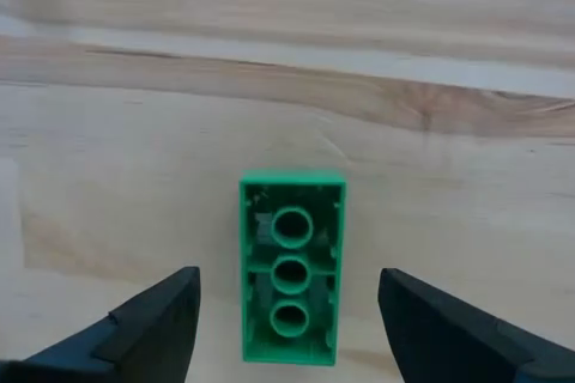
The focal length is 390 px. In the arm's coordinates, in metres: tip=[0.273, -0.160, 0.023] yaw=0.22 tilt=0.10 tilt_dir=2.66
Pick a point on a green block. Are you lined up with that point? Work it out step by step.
Green block: pixel (290, 201)
Going straight down, the gripper lands at: (295, 260)
Offset right in the picture ≈ -0.002 m
Offset up in the picture ≈ 0.020 m
Picture right, in the arm's axes = (cos(yaw), sin(yaw)) = (cos(0.22), sin(0.22)) = (0.976, 0.218)
Picture up, in the arm's axes = (-sin(yaw), cos(yaw)) = (-0.218, 0.976)
Move = offset right * picture right + offset up * picture up = -0.002 * (0.976, 0.218) + 0.020 * (-0.218, 0.976) = (-0.006, 0.019) m
Goal = tip + move = (0.273, -0.160) + (-0.006, 0.019) = (0.267, -0.141) m
Distance to move = sqrt((-0.006)^2 + 0.019^2) = 0.01992 m
Lined up (within 0.02 m)? 0.01992 < 0.02, so yes
